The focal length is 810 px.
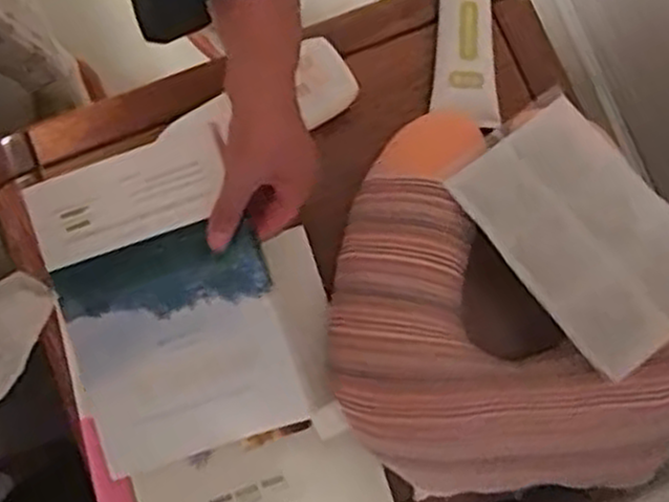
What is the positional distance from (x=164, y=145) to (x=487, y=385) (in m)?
0.280

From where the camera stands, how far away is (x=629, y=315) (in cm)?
56.1

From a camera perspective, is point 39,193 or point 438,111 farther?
point 438,111

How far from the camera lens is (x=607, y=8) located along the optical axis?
970 mm

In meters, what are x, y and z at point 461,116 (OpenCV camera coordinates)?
(0.103, -0.108, 0.638)

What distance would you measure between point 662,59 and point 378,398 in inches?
22.55

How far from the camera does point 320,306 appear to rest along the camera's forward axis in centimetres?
59.6

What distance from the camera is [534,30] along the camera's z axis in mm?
686

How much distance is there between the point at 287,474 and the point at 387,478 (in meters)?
0.073

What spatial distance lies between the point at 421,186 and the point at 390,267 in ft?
0.212

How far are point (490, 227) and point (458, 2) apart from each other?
7.61 inches

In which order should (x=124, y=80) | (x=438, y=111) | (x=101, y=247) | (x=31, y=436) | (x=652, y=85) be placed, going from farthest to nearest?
(x=124, y=80) → (x=652, y=85) → (x=31, y=436) → (x=438, y=111) → (x=101, y=247)

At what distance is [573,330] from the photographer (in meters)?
0.571

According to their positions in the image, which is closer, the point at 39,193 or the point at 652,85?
the point at 39,193

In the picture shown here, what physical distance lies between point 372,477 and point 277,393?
107 millimetres

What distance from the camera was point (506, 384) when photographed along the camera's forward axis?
579mm

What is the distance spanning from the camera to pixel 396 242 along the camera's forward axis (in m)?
0.596

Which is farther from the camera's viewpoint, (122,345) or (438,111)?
(438,111)

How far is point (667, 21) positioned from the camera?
2.810 feet

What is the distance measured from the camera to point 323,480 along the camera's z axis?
1.953 ft

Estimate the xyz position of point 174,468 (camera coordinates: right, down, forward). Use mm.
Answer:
(-112, 153, 594)

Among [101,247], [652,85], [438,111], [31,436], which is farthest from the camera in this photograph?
[652,85]

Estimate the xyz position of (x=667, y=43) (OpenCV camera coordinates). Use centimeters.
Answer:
(37.5, -23.3, 87.6)
